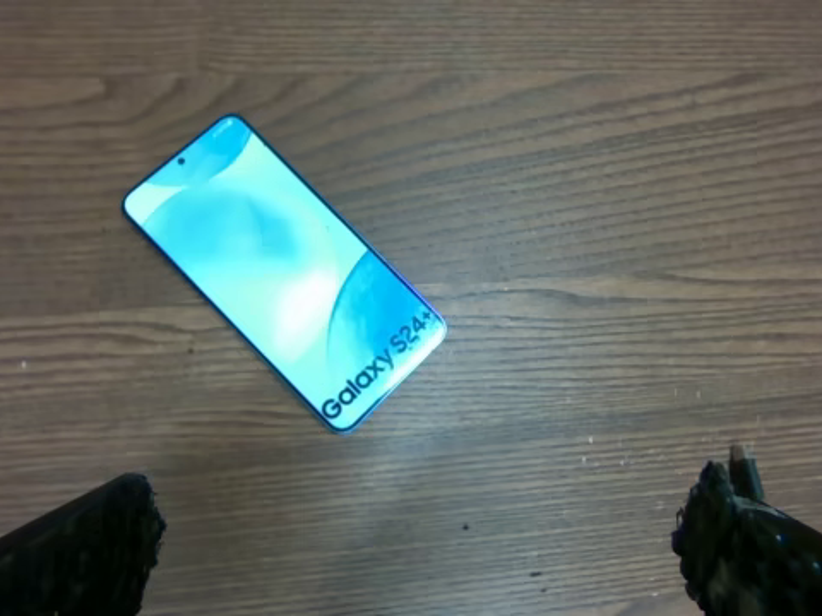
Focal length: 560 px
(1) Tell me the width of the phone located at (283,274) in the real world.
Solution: Looks like 7.2 centimetres.
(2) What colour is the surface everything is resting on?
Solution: Brown
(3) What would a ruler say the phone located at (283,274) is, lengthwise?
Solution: I'd put the phone located at (283,274) at 15.6 centimetres.
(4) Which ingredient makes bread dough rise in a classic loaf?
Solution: Yeast
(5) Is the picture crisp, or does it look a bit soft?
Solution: It looks a bit soft, with fine details slightly blurred.
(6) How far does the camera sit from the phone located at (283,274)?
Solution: Close to 26.7 centimetres.
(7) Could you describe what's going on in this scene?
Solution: A phone lies at an angle on a wood-grain surface, with its face showing a blue design and the words "Galaxy S24+". Two dark gripper fingers poke in from the lower corners, and the rest of the surface is mostly bare.
